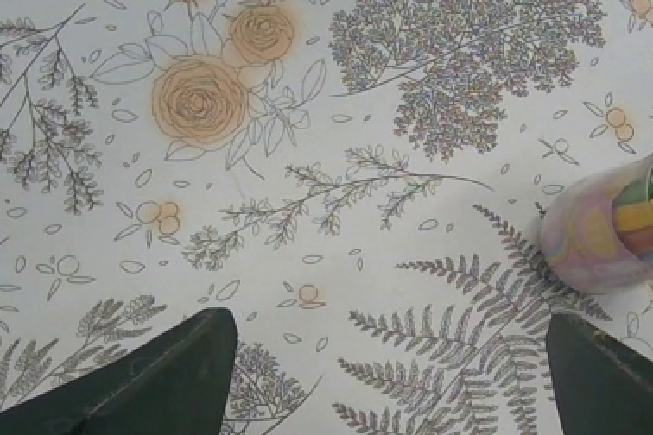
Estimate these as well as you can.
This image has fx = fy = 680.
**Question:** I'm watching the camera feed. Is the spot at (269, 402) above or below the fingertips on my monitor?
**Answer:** below

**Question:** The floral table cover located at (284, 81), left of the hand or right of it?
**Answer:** left

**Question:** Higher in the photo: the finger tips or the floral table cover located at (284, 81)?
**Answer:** the floral table cover located at (284, 81)

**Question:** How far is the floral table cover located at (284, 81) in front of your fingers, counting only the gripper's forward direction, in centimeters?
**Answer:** 15.8

